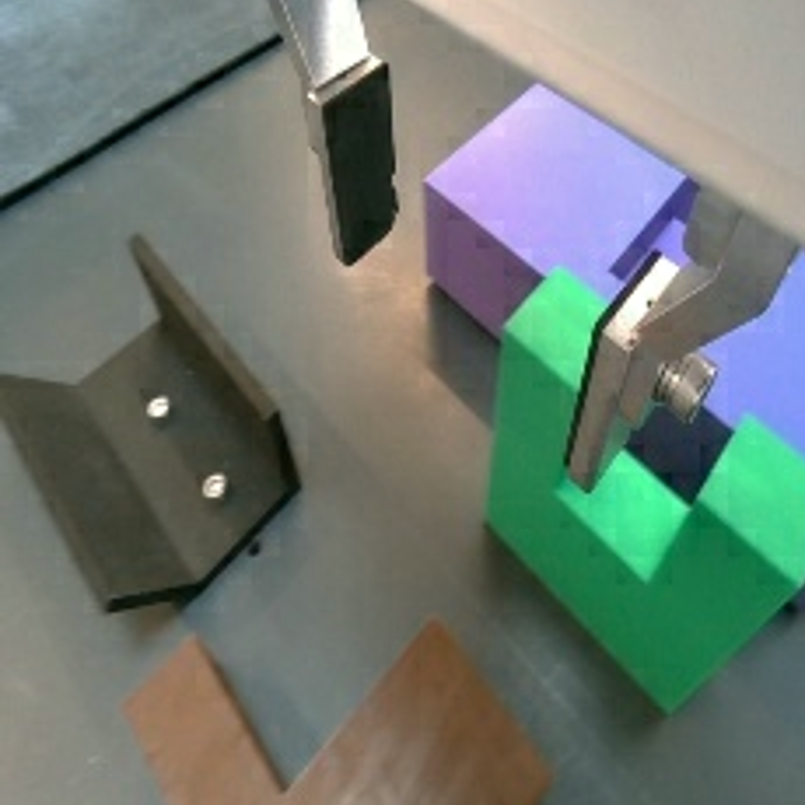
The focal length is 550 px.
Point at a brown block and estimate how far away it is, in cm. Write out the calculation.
Location: (432, 782)
Edge pixels: (159, 775), (536, 752)
Span in the image = √((536 − 159)² + (775 − 752)²) = 378 px
Physical span ≈ 12.9 cm
Depth = focal length × physical span / span in the image = 550 × 12.9 / 378 = 18.8 cm
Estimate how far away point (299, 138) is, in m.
0.387
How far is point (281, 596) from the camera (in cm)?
24.3
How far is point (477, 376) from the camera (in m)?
0.295
